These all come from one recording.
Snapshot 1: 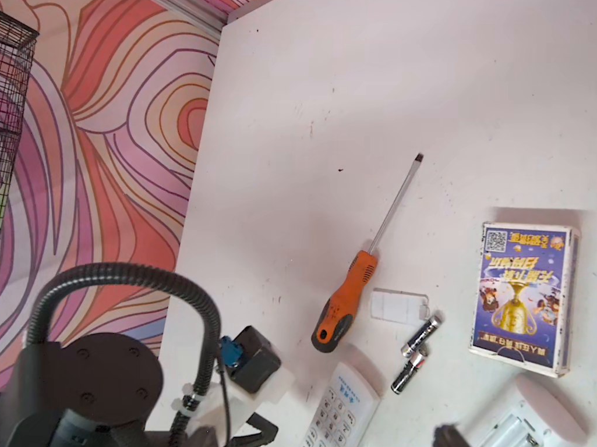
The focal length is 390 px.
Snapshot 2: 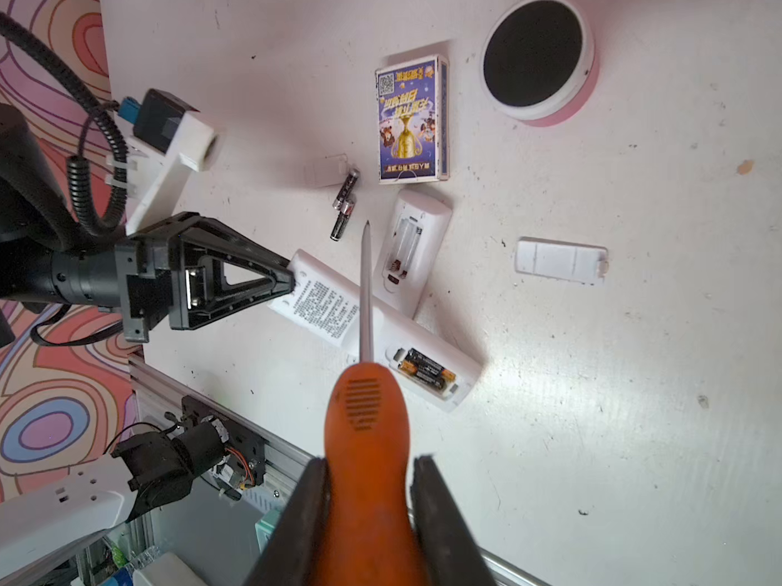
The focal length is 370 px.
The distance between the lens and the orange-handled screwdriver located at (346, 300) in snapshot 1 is 14.7 inches.
